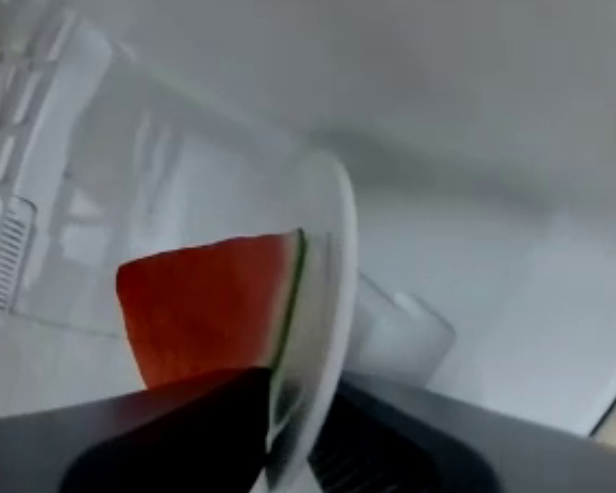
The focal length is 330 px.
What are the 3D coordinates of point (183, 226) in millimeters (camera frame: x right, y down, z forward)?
(-85, -13, 216)

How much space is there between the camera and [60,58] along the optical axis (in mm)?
148

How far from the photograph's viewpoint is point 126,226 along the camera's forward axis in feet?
0.665

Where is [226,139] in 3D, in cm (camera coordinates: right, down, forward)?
(-5.2, -6.9, 20.1)

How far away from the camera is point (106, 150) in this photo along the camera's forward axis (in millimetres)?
181

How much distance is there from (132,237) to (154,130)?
0.242 feet

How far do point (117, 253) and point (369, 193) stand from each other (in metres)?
0.170

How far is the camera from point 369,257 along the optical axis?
15.4 cm

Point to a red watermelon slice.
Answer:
(202,305)

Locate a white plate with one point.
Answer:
[323, 259]

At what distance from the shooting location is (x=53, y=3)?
131 millimetres

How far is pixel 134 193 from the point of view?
0.197m

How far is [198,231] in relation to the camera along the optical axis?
0.219 m

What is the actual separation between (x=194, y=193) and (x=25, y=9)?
15.9 cm

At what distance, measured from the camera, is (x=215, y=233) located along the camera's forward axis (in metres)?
0.222
